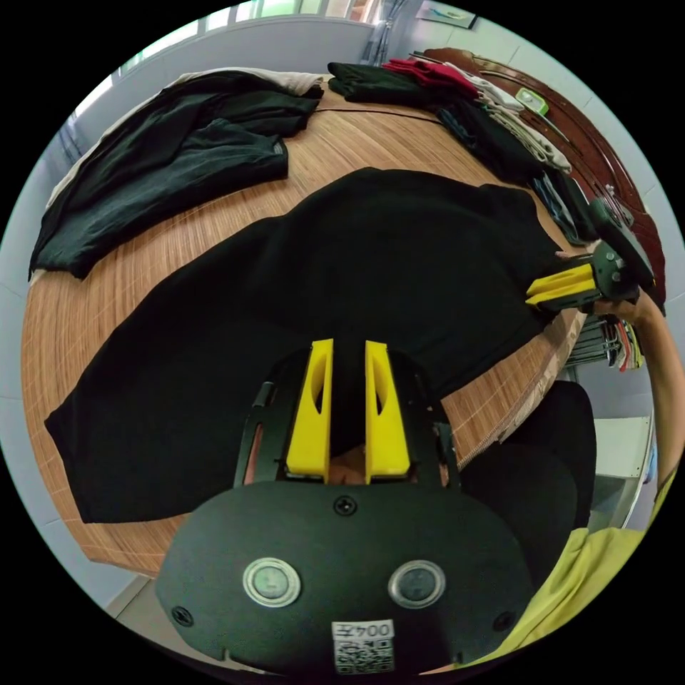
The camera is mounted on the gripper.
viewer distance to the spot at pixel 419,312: 21.3 cm
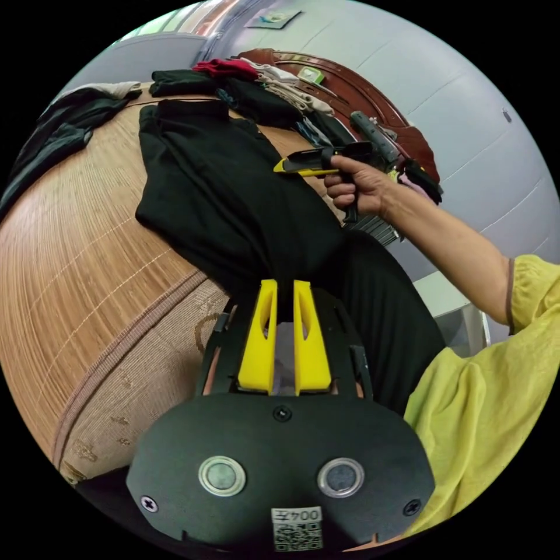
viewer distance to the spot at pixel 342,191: 22.6 cm
